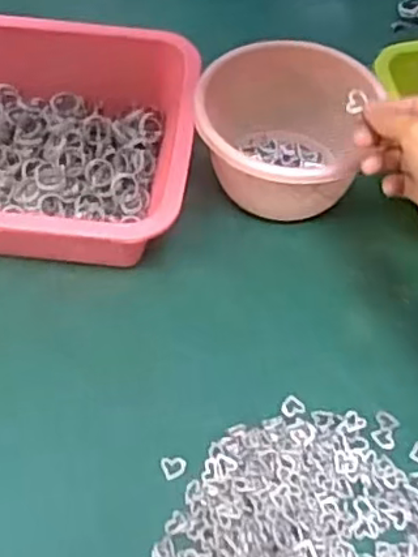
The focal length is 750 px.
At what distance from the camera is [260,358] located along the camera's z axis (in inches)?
21.45

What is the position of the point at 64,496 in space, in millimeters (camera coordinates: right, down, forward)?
(-93, 140, 479)

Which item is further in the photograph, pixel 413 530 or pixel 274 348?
pixel 274 348

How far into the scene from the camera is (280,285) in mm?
580

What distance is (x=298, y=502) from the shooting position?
1.539 feet

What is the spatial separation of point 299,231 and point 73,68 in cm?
24.6

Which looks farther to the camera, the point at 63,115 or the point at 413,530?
the point at 63,115

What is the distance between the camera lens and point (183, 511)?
0.47 m

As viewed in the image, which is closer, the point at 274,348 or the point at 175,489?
the point at 175,489

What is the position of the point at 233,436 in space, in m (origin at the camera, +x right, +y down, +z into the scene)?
(0.016, 0.105, 0.501)

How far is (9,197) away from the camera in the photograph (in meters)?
0.58

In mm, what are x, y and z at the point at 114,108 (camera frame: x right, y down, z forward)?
(-84, -151, 662)

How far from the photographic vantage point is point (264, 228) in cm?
60.7

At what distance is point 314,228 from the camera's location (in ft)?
1.99

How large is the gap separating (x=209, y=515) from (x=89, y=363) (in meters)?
0.14

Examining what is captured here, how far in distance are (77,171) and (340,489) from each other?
31.2cm

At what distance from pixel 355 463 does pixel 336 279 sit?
15.1cm

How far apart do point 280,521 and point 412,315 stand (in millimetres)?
200

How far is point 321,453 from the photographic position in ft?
1.62

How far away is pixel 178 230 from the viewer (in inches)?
23.58

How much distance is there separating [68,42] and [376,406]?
0.40 metres

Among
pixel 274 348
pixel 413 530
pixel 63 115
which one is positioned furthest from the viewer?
pixel 63 115

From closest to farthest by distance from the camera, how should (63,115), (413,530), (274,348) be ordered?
(413,530)
(274,348)
(63,115)
